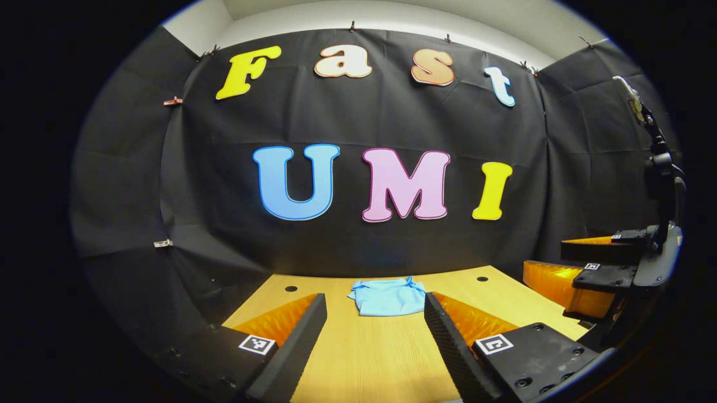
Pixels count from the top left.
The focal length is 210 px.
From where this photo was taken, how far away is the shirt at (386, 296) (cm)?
Approx. 71.4 centimetres
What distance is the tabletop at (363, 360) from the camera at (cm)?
Approx. 38.5 centimetres
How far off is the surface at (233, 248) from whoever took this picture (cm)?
Approx. 78.2 centimetres
